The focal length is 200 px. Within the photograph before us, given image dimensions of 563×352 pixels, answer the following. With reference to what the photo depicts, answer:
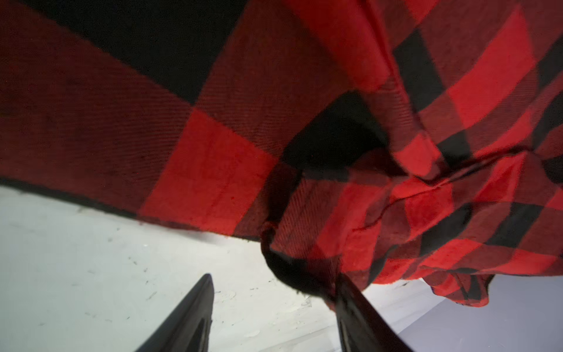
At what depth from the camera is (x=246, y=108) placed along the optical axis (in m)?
0.066

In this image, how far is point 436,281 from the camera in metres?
0.222

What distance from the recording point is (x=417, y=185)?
0.120m

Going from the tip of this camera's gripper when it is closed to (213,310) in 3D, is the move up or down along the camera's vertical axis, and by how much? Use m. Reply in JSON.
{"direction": "down", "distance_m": 0.042}

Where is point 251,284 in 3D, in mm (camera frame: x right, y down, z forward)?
(-19, 75, 142)

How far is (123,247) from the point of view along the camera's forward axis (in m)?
0.087

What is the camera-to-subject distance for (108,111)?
2.13 inches

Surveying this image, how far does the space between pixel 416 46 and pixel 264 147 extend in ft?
0.215

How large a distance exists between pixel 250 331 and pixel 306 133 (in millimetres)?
194

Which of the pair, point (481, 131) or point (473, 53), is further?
point (481, 131)

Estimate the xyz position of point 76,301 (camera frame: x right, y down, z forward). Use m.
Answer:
(-0.096, 0.058, 0.094)

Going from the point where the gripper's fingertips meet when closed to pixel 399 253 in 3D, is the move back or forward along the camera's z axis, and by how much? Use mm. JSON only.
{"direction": "forward", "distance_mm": 53}

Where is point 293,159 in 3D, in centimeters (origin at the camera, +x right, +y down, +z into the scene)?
(0.7, -0.5, 8.3)

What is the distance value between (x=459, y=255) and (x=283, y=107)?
22.0 centimetres

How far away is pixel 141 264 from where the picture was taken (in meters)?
0.096

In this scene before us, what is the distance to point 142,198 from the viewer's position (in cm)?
6.6

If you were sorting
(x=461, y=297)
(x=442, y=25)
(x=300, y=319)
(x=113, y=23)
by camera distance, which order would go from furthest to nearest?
1. (x=461, y=297)
2. (x=300, y=319)
3. (x=442, y=25)
4. (x=113, y=23)

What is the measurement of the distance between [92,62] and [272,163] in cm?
5.9

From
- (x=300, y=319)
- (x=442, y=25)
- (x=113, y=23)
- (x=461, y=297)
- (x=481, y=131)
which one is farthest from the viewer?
(x=461, y=297)

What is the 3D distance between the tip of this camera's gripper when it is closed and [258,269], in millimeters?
44

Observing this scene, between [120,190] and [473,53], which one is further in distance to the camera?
[473,53]

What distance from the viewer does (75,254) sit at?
0.081 m

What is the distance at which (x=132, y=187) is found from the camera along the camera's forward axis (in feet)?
0.206

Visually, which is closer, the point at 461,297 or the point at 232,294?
the point at 232,294

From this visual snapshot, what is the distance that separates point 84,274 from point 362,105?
0.439ft

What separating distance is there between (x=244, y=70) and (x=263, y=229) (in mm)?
62

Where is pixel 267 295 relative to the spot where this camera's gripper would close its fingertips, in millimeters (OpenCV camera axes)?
(-7, 41, 66)
